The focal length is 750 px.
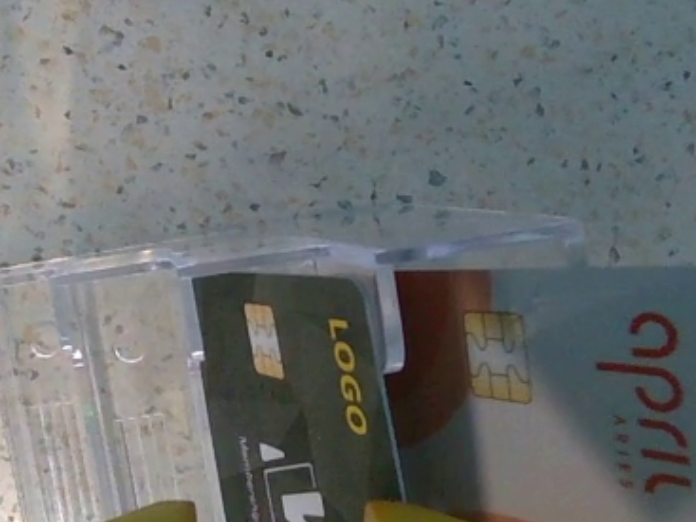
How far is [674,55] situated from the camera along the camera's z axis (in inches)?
7.33

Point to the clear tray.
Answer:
[69, 371]

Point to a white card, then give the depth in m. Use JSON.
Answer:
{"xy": [571, 428], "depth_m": 0.085}

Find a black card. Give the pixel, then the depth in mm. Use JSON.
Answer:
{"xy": [296, 428], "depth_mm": 106}

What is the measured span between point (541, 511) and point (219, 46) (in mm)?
127

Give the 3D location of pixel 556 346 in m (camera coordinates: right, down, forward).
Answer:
(0.023, 0.009, 0.085)

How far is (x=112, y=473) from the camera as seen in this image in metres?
0.18

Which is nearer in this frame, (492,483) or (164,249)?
(492,483)

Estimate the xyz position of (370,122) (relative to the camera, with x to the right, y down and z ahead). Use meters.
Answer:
(0.005, -0.033, 0.179)

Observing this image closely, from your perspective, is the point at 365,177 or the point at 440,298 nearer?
the point at 440,298

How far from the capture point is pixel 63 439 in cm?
17.7

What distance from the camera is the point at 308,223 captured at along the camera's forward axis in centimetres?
17.9

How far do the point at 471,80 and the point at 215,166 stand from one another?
6.4cm

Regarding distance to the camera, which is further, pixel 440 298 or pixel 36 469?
pixel 36 469

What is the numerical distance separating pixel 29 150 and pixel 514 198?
0.12 meters

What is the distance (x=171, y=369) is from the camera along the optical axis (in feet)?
0.59

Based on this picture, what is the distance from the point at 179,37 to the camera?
0.563 feet

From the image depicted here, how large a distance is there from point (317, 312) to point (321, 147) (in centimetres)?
8.7

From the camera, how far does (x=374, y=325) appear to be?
0.300 feet

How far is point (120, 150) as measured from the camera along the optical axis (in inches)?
6.78
